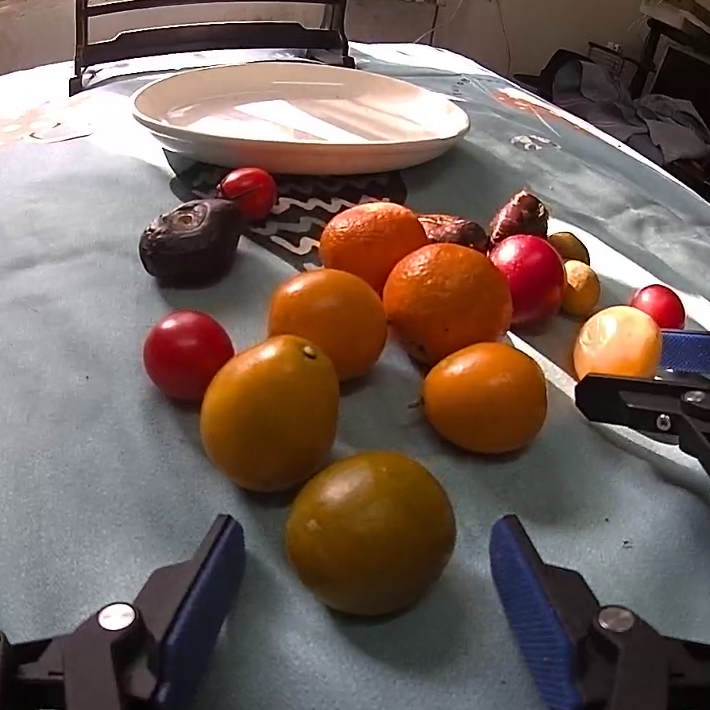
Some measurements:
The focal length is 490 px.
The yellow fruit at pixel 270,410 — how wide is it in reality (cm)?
3.5 cm.
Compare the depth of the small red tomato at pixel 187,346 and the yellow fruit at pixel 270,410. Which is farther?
The small red tomato.
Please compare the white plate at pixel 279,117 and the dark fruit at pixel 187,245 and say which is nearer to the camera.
The dark fruit.
